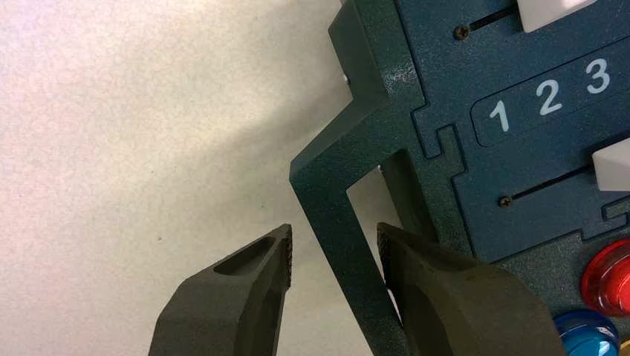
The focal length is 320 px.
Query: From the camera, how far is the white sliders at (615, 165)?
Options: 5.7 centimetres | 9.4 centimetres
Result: 9.4 centimetres
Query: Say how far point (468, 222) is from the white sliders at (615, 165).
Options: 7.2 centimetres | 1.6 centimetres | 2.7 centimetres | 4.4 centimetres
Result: 4.4 centimetres
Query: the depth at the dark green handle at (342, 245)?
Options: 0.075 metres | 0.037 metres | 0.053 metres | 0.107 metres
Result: 0.107 metres
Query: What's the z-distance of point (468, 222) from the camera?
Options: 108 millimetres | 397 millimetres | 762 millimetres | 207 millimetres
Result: 108 millimetres
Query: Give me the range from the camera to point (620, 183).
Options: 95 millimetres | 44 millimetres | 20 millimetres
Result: 95 millimetres
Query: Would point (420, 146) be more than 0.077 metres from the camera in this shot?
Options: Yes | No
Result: Yes
